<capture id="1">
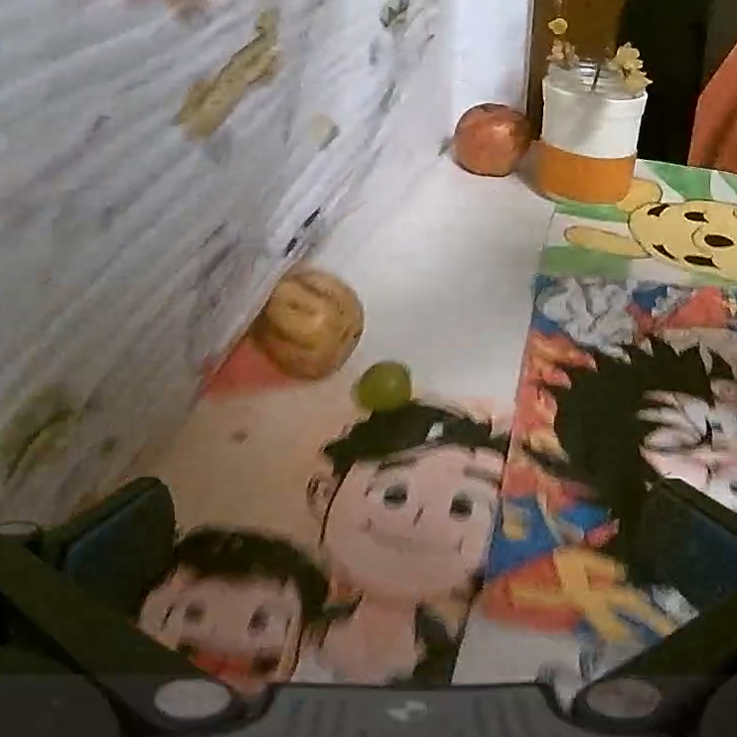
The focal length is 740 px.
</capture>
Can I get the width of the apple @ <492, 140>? 61 mm.
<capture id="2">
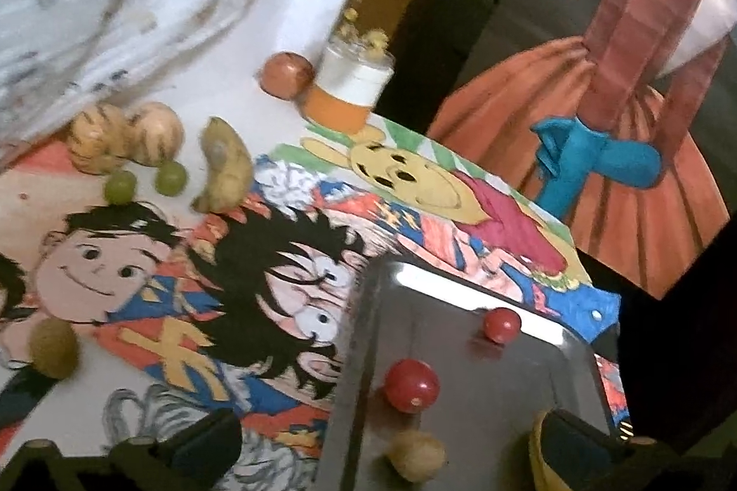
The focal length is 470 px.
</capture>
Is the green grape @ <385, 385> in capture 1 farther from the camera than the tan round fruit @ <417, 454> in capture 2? Yep.
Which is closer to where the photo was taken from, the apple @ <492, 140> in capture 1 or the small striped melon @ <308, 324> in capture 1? The small striped melon.
